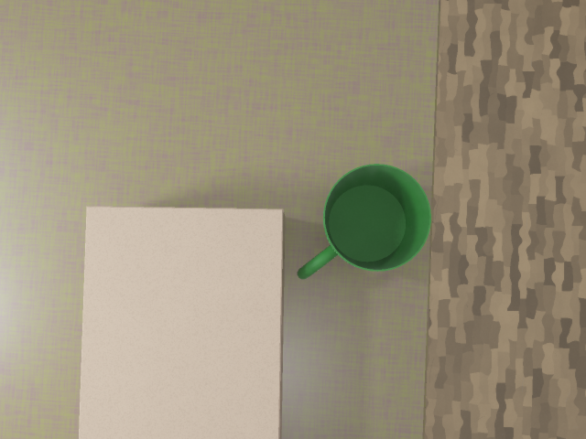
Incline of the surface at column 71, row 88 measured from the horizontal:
0°
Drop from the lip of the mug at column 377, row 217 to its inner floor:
7.8 centimetres
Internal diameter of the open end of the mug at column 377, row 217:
8.1 centimetres
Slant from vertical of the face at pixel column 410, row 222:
7°
